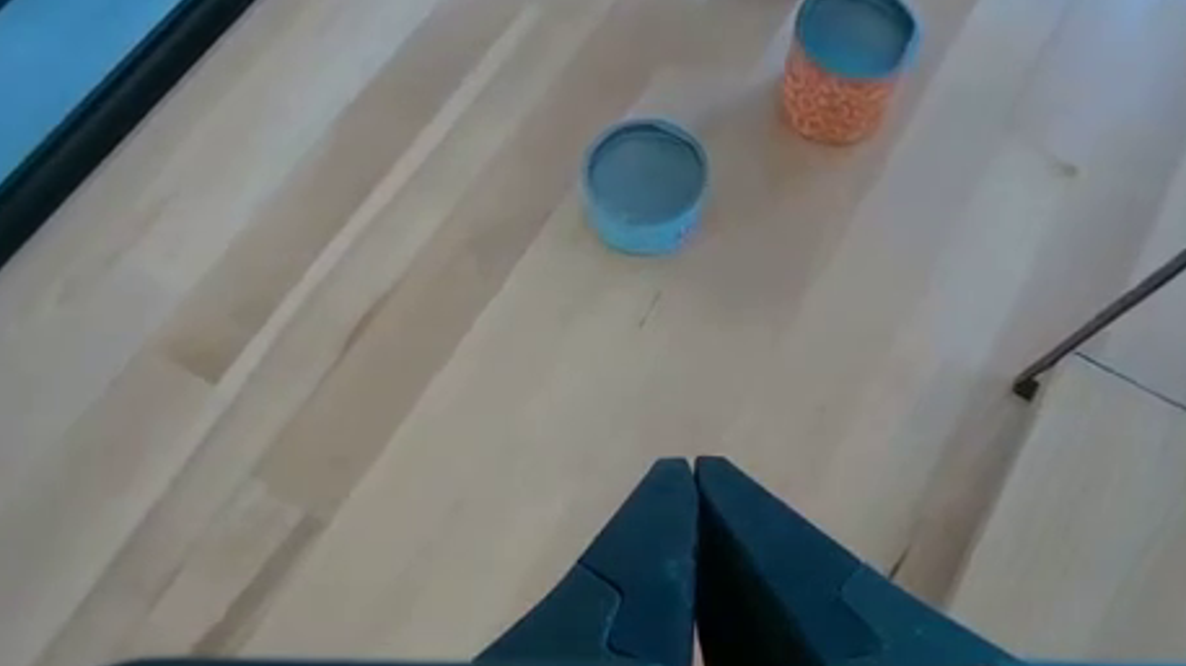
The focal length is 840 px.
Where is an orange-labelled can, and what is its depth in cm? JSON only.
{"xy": [853, 27], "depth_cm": 43.5}
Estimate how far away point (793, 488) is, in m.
0.406
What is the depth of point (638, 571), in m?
0.073
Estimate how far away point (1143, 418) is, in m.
0.369
